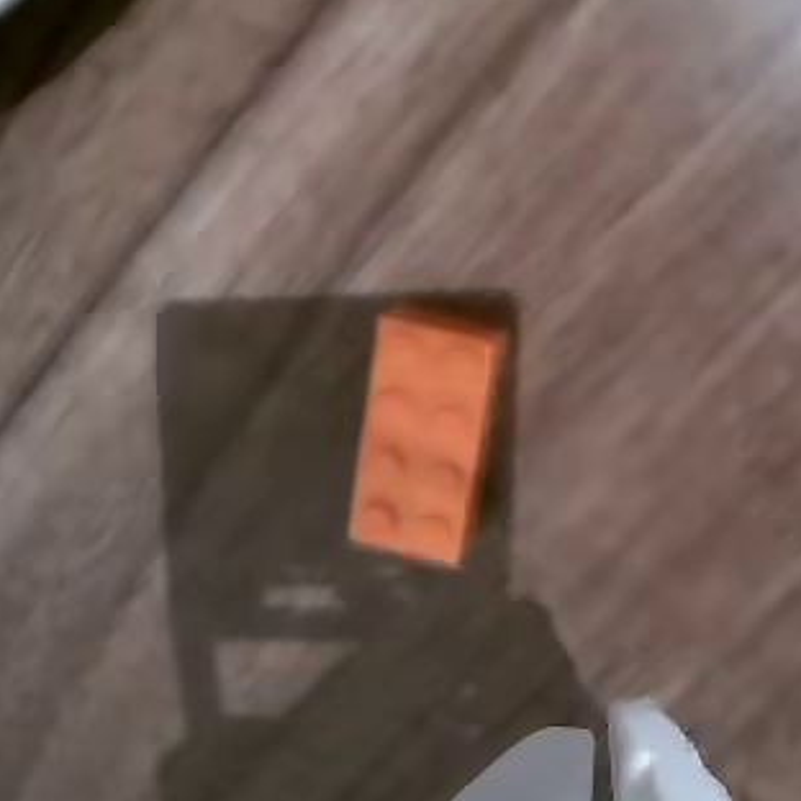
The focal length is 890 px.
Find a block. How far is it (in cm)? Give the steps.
Pixel: (432, 381)
Edge pixels: (404, 554), (444, 316)
Size in pixels = √((444 − 404)² + (554 − 316)²) = 241 px
True size ≈ 3.7 cm
Depth = focal length × true size / size in pixels = 890 × 3.7 / 241 = 13.7 cm
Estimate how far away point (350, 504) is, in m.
0.151
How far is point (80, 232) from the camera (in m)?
0.152
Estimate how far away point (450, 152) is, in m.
0.138
